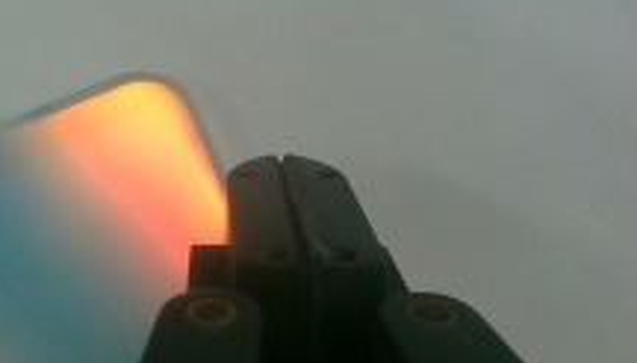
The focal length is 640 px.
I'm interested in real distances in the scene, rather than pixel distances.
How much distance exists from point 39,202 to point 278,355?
6.9 cm

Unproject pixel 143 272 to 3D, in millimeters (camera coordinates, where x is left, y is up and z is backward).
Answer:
(34, -18, -120)

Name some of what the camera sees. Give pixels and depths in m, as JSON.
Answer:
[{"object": "unmarked iridescent card", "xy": [10, 270], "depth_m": 0.117}]

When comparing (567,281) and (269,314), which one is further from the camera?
(567,281)

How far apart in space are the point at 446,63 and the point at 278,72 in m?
0.034

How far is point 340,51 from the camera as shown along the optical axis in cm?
13.5

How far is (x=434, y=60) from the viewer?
13.6 cm

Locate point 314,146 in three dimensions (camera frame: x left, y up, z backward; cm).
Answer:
(0.1, 0.7, -13.0)

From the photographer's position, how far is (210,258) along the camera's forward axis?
0.279 feet

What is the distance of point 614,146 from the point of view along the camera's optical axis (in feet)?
0.441

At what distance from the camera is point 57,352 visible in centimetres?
11.4

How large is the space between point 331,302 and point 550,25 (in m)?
0.091

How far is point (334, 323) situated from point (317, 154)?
5.6 cm

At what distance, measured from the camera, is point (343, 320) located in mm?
78

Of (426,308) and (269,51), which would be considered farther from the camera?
(269,51)

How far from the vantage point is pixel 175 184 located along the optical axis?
125 millimetres

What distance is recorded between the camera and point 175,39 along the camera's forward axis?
5.24 inches

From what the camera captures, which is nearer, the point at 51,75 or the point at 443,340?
the point at 443,340
